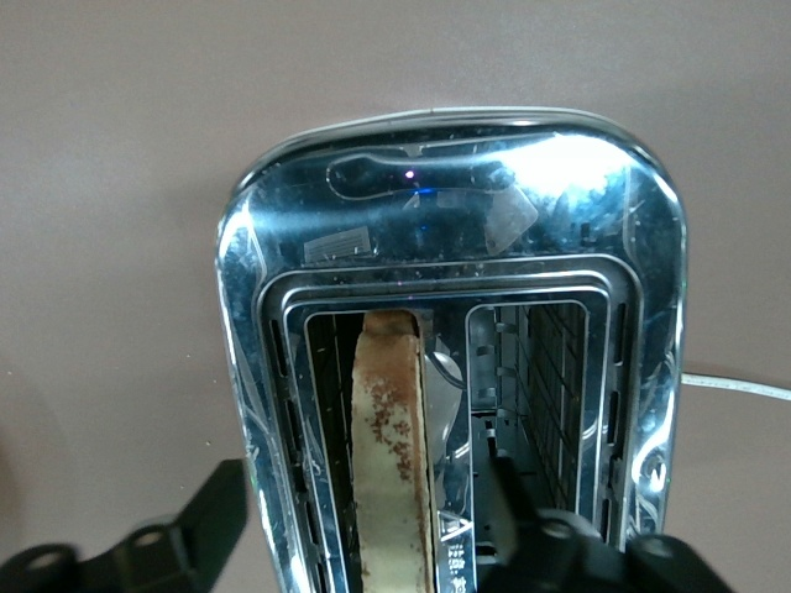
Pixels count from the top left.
the toaster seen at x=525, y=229 left or right of hand: Right
Image vertical correction to aim the fingers at the toaster: Up
